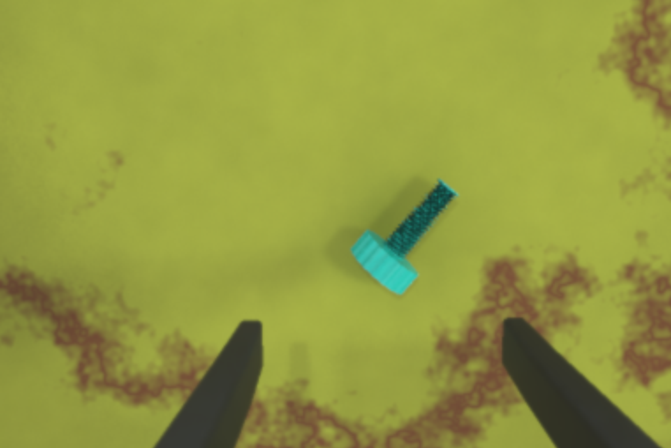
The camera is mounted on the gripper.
The TCP must translate sideways to align with the point at (2, 364), by 7in left.
In camera coordinates, the bolt at (402, 240) has a depth of 9in.
Relative to the end effector, the bolt at (402, 240) falls on the right.
For alignment with the point at (270, 67), the direction of travel is left.
Measured from the camera, the point at (2, 364) is 10in away.
To bring the jaws onto the point at (2, 364) vertically in the wrist view, the gripper should travel 2in down.
The TCP must translate sideways to align with the point at (312, 260), by 1in left.
Measured along the approach axis, the fingertips are short of the point at (312, 260) by 4in.
